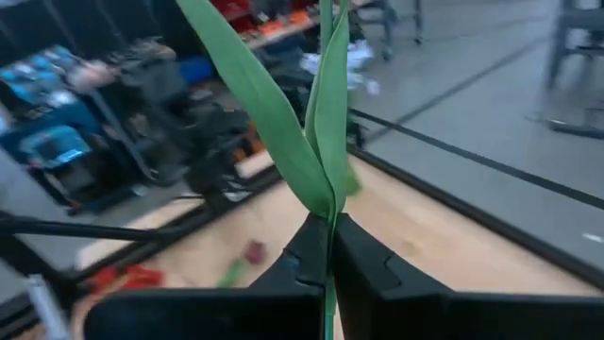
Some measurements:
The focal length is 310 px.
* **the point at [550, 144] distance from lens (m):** 1.94
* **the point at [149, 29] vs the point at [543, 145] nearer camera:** point at [543, 145]
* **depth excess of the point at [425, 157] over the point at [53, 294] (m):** 1.56
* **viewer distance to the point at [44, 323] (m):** 0.61
